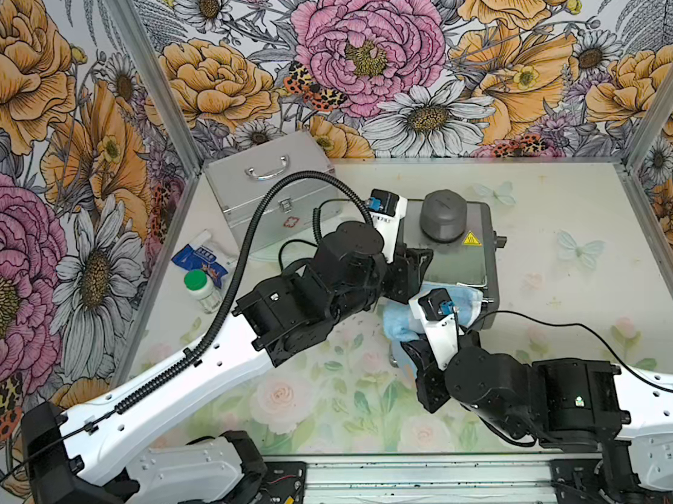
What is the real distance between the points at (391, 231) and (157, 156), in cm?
76.5
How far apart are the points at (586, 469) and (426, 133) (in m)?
0.810
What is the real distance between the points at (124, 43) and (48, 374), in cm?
64.9
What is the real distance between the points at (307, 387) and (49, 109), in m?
0.649
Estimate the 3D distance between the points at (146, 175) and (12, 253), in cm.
39.7
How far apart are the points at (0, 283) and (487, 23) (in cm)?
96.3
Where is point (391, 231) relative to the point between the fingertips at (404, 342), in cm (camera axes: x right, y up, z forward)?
-1.8, 16.1, -5.3
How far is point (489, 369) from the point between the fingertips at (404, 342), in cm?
22.1
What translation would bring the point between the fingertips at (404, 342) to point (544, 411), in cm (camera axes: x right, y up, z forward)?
14.3, -1.9, -17.6
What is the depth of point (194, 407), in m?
0.451
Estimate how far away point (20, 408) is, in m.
0.695
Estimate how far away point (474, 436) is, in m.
0.806
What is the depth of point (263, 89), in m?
1.104
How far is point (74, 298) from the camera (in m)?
0.811
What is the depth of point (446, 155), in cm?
127.6
